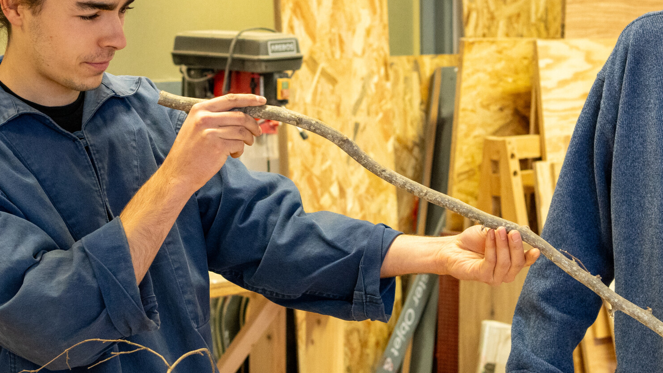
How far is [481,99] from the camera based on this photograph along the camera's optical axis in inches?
151

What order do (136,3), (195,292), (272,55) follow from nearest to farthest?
(195,292) → (272,55) → (136,3)

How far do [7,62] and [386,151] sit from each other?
2.46 metres

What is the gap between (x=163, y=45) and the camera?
3680mm

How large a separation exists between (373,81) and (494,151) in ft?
1.79

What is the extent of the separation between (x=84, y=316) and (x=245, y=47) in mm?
1705

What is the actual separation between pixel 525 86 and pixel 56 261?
2.97 m

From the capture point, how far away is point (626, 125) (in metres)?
1.53

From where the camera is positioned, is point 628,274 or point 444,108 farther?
point 444,108

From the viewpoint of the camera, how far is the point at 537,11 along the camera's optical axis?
13.8 ft

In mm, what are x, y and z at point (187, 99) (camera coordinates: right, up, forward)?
(-223, 136, 1485)

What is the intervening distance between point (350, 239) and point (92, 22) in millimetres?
526

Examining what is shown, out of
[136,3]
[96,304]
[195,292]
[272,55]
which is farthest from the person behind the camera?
[136,3]

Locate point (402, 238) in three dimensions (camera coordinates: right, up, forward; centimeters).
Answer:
(11, -8, 157)

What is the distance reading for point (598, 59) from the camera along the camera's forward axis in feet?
12.4

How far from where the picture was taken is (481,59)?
12.5 feet

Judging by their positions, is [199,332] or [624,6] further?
[624,6]

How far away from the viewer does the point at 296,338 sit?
139 inches

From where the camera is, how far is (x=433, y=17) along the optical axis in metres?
4.17

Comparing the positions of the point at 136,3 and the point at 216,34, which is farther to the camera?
the point at 136,3

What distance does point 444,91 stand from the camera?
13.1 feet

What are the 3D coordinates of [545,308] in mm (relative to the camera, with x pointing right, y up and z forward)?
(350, -199, 1580)

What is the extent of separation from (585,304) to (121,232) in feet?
2.56
